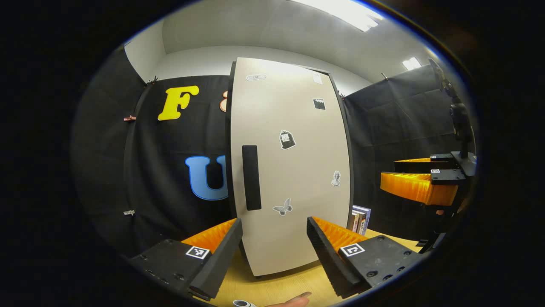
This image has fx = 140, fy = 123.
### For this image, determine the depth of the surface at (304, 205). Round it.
32 cm

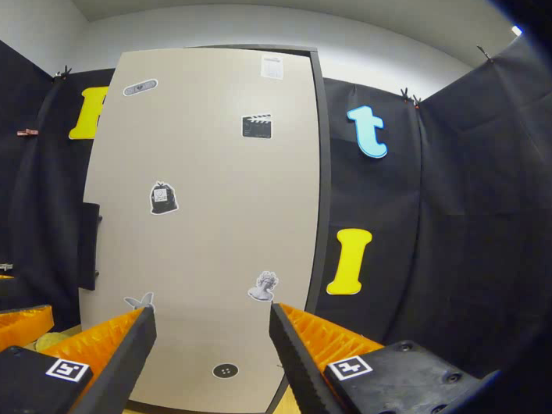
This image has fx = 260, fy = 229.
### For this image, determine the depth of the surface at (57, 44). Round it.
75 cm

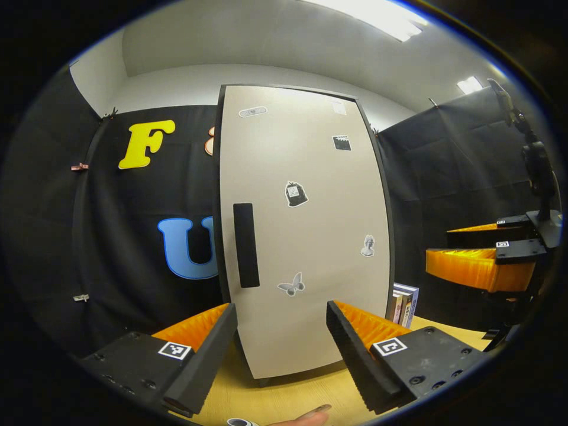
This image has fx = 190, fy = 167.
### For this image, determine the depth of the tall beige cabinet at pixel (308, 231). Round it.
33 cm

